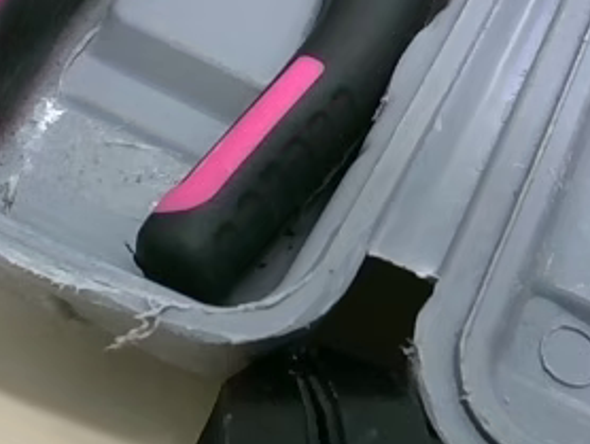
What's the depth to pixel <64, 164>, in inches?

3.9 inches

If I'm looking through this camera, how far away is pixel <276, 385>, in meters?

0.076 meters

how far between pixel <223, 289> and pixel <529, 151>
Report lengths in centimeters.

3.6 centimeters

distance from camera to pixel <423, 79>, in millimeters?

93 millimeters

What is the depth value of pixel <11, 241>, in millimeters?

82 millimeters

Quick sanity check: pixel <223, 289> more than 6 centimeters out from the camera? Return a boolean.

true

